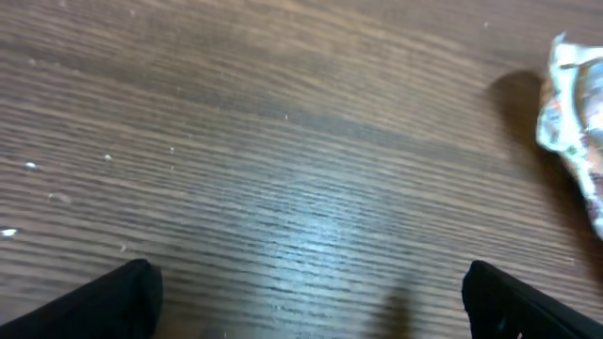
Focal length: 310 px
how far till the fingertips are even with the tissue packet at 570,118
82 mm
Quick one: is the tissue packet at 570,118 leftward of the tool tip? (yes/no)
No
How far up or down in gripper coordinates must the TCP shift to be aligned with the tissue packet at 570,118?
28 mm up
